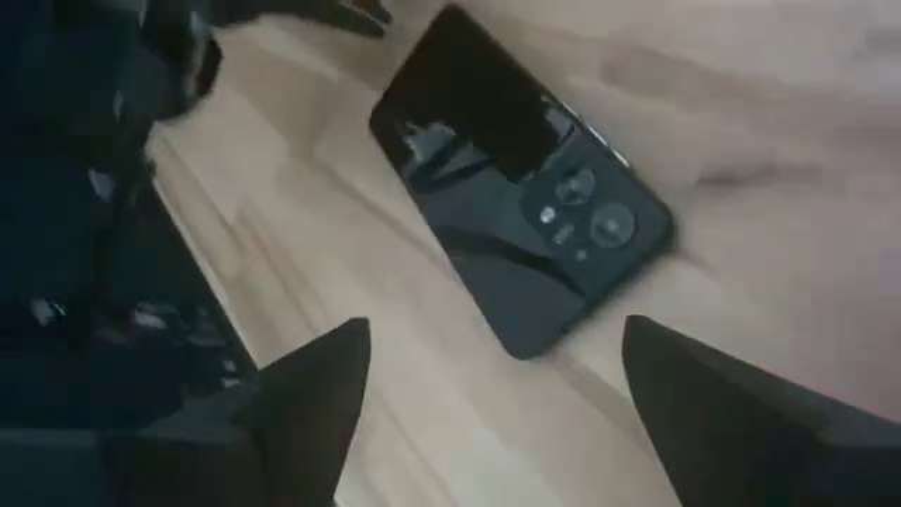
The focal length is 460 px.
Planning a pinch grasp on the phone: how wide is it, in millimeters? 73 mm
